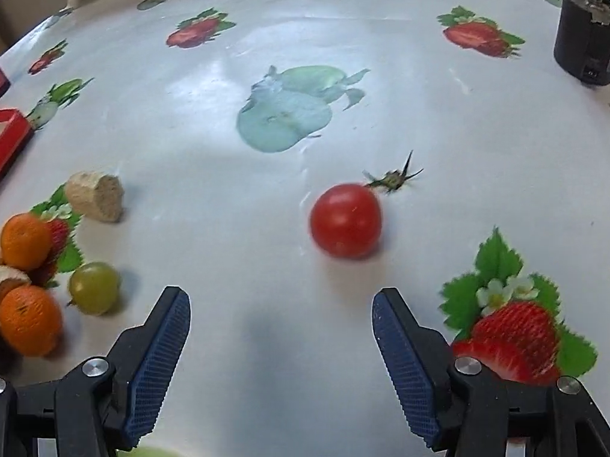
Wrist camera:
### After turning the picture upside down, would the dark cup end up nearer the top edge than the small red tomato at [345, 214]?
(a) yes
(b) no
b

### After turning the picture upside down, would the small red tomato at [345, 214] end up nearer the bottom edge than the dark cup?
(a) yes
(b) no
b

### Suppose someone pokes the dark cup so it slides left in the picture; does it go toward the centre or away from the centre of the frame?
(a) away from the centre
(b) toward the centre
b

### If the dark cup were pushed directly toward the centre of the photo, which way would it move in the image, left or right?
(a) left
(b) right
a

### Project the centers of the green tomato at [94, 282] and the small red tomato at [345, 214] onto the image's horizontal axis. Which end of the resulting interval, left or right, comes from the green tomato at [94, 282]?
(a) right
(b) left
b

